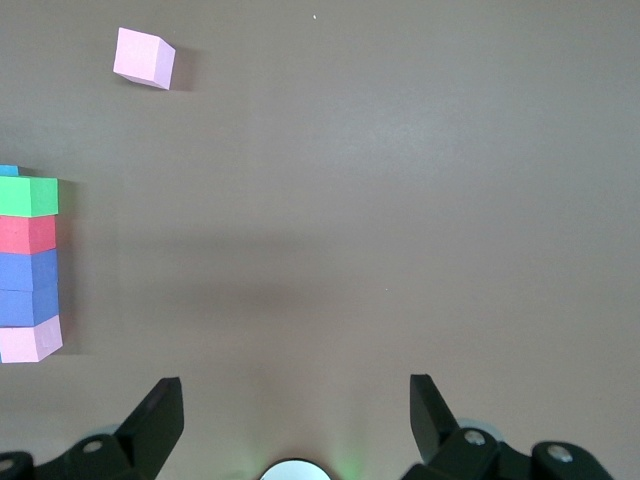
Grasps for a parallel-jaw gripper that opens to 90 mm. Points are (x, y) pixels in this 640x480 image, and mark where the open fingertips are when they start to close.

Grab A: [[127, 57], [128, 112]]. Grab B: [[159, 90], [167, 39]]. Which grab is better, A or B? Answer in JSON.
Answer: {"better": "B", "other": "finger_hits_object"}

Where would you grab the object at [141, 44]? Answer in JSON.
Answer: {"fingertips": [[146, 91], [150, 31]]}

